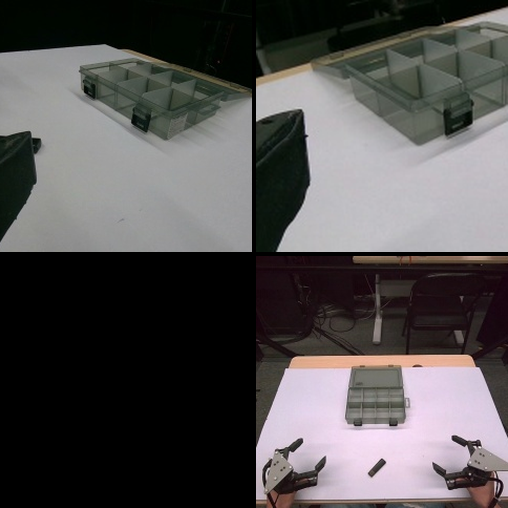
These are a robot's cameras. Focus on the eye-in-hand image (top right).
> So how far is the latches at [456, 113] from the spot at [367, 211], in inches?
Approximately 4.1in.
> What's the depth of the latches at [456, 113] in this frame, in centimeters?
Roughly 26.1cm.
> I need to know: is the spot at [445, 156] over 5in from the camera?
Yes
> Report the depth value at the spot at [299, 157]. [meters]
Its depth is about 0.094m.
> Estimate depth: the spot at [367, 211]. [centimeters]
Approximately 21.2cm.
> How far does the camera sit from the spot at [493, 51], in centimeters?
About 34.8cm from the camera.
